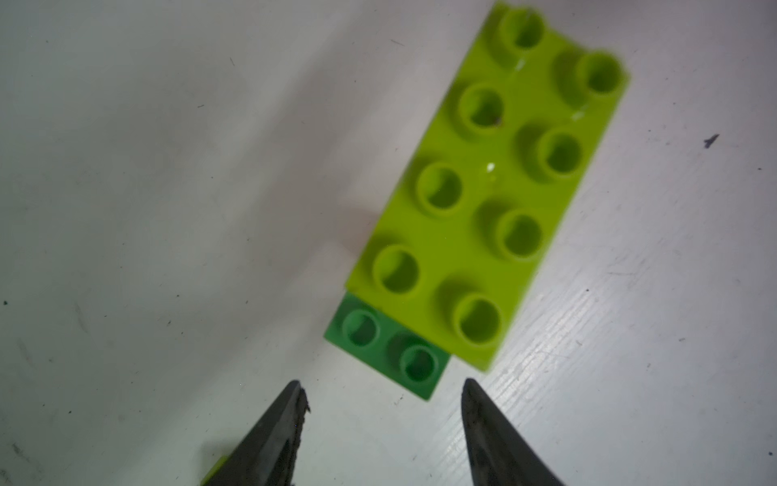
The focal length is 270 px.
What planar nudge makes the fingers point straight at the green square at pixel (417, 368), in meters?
0.008 m to the right; 0.027 m up.
